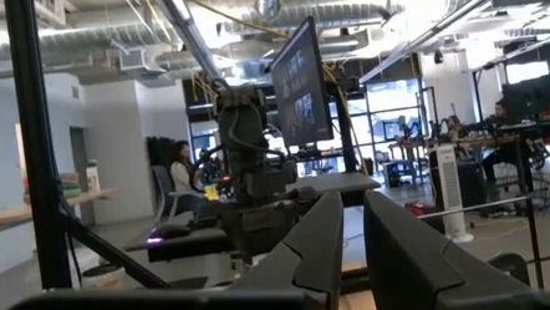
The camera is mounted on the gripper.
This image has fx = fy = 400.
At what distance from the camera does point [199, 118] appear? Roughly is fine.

5.5 m

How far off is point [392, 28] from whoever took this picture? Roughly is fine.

5.1 m

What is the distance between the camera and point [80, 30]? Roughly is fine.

4.2 m

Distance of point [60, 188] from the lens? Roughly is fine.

0.8 m

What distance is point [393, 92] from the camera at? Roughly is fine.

5.4 m

